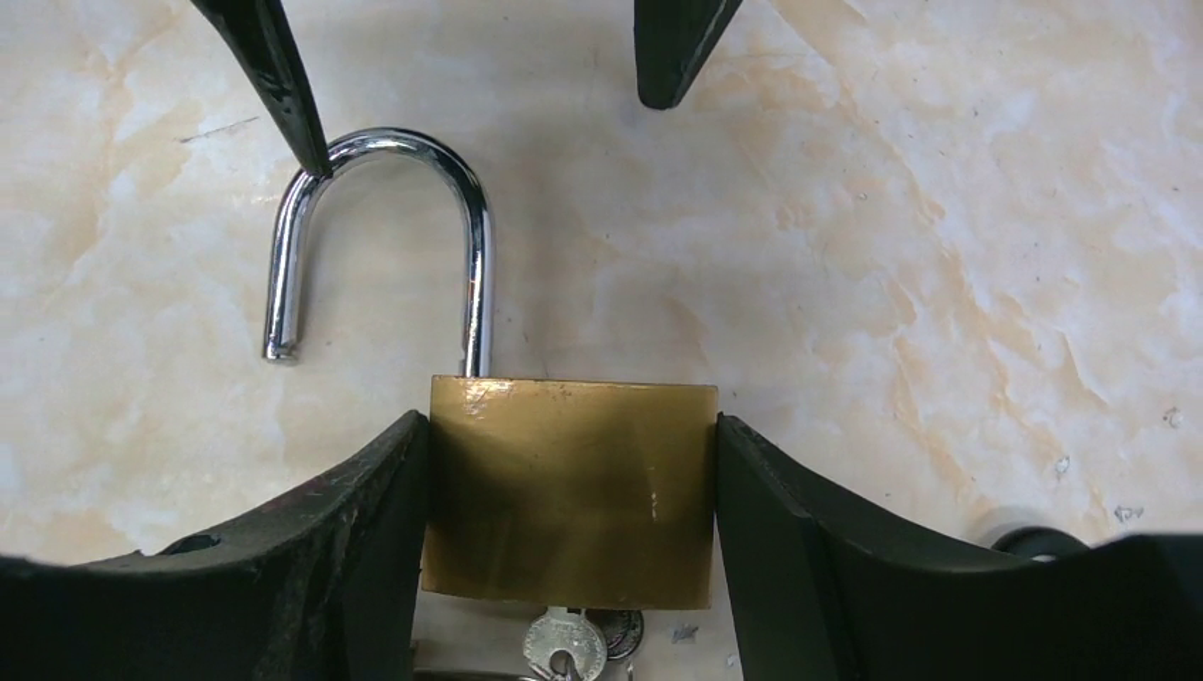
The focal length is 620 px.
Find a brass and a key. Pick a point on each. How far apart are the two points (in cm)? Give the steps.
Brass: at (569, 525), depth ≈ 13.2 cm
Key: at (562, 632), depth ≈ 13.9 cm
Offset across the image ≈ 2.7 cm
Depth offset = 13.9 - 13.2 = 0.7 cm
Total distance = √(offset across the image² + depth offset²) = √(2.7² + 0.7²) = 2.8 cm
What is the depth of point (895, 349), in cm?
18.3
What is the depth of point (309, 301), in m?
0.157
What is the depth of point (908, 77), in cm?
20.4
